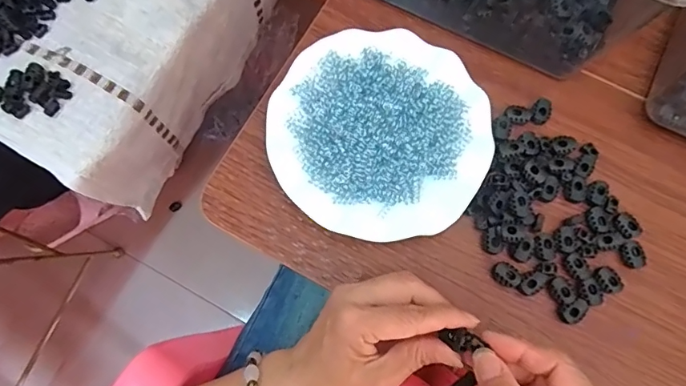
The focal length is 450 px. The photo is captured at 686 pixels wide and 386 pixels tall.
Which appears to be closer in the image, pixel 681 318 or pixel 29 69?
pixel 681 318

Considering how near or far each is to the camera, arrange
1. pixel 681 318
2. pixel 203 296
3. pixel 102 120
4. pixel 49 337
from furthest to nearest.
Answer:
pixel 203 296, pixel 49 337, pixel 102 120, pixel 681 318

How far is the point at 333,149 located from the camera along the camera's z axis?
376 mm

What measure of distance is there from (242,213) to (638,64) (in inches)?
15.07

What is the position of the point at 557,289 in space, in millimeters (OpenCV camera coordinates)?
(170, 77, 360)

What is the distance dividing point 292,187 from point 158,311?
0.669 metres

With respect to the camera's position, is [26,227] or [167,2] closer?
[167,2]

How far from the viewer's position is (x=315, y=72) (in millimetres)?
392

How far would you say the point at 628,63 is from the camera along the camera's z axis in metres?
0.417

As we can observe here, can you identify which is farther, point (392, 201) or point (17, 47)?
point (17, 47)

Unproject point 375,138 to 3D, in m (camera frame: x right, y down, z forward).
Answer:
(0.027, -0.045, 0.374)

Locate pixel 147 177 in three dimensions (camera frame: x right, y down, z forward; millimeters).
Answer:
(-226, -18, 523)

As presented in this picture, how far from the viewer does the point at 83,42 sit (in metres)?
0.448

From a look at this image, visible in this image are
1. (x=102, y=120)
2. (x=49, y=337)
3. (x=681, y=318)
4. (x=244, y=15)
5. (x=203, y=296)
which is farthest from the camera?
(x=203, y=296)

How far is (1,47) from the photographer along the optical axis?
438 millimetres

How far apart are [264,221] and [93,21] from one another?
27.6cm

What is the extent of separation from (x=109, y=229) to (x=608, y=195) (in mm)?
839

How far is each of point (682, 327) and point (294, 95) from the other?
1.196 feet

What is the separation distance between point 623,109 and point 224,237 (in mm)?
730

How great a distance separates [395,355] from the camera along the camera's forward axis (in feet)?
0.977

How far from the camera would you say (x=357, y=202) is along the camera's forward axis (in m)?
0.371

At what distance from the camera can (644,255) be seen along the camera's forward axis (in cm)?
36.7

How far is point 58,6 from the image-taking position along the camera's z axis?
1.490 ft
